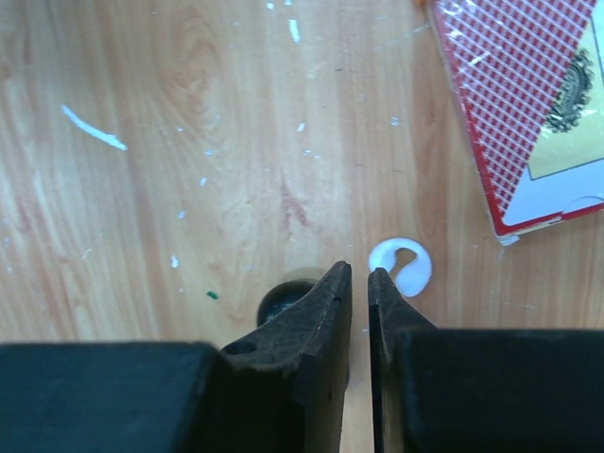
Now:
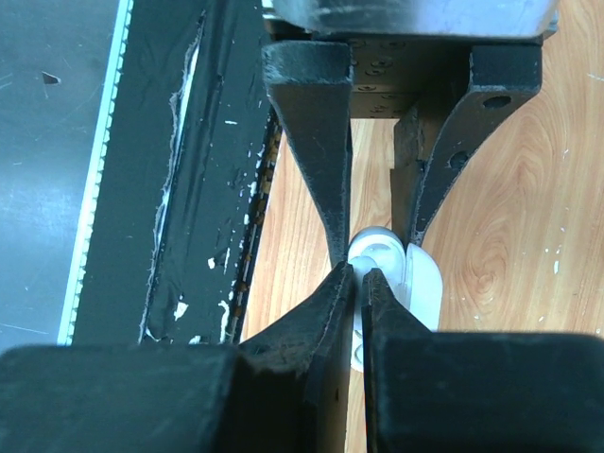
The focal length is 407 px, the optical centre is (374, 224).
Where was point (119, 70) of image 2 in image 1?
out of view
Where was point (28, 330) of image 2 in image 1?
out of view
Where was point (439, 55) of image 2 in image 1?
out of view
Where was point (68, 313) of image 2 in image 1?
out of view
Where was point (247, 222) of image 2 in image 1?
out of view
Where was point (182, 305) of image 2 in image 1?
out of view
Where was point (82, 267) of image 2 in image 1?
out of view
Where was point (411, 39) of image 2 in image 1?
out of view
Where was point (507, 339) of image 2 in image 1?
on the gripper
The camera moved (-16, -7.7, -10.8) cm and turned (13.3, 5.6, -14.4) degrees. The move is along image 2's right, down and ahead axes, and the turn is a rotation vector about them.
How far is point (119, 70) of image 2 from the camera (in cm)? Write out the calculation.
Same point in image 1: out of view, so can't triangulate
Estimated depth ~ 29.6 cm
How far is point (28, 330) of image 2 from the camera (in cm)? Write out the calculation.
Same point in image 1: out of view, so can't triangulate
Estimated depth ~ 31.3 cm
